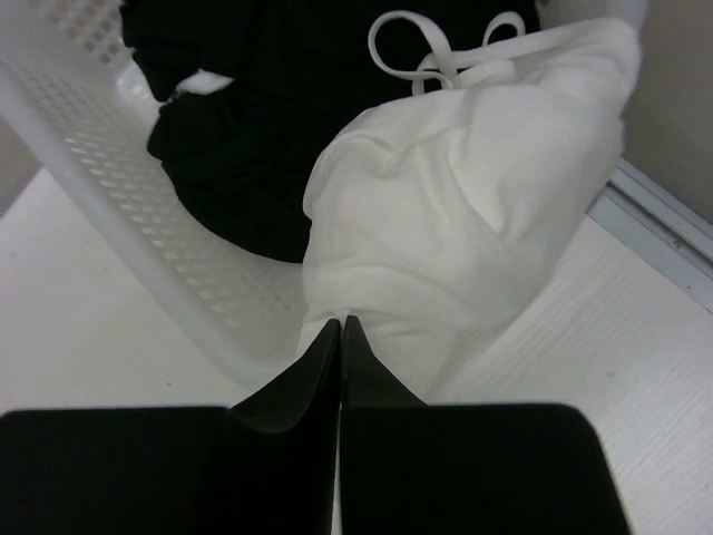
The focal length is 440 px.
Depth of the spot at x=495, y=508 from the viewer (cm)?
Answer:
2.9 cm
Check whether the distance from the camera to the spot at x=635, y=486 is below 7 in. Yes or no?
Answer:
No
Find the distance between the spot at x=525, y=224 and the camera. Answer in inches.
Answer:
6.8 in
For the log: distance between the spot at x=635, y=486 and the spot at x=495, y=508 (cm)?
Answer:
29.3 cm
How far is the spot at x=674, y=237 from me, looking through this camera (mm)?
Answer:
264 mm
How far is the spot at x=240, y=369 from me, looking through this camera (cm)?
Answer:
20.7 cm
